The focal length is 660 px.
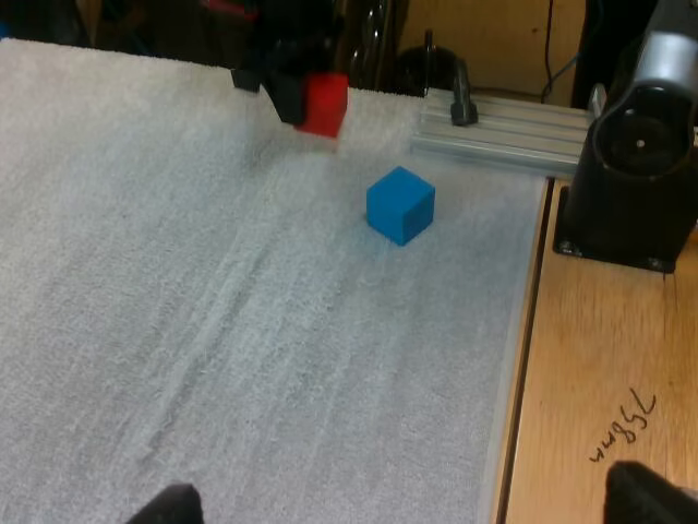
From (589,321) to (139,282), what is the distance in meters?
0.323

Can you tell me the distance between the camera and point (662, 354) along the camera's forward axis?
1.482ft

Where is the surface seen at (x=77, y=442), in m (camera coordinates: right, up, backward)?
(-0.178, -0.105, -0.418)

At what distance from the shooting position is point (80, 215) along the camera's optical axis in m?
0.533

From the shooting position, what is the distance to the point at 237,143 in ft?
1.907

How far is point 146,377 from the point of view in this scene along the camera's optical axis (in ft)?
1.453

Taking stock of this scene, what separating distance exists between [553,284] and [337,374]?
0.171m

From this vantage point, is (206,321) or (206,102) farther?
(206,102)

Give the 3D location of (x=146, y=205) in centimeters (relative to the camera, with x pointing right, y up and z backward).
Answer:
(-17.4, 5.5, -53.7)

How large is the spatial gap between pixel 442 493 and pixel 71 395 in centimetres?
24.5

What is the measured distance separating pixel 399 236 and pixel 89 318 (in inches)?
9.02

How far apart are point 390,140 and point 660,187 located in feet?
0.739

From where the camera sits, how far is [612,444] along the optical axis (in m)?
0.417

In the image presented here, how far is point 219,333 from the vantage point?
1.513 feet

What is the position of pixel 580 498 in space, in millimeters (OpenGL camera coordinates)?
(130, -134, -400)

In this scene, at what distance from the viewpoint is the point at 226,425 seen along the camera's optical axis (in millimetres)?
422

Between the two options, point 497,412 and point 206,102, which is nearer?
point 497,412

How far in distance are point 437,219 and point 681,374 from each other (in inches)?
8.00

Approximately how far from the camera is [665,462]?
41.4cm

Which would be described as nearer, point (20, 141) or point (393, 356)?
point (393, 356)

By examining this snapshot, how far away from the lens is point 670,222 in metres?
0.474
